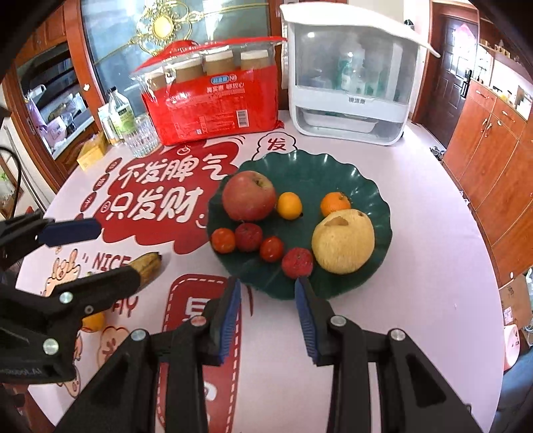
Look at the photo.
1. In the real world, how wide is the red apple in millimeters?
~68 mm
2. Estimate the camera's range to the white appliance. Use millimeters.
~276 mm
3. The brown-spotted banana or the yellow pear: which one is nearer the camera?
the yellow pear
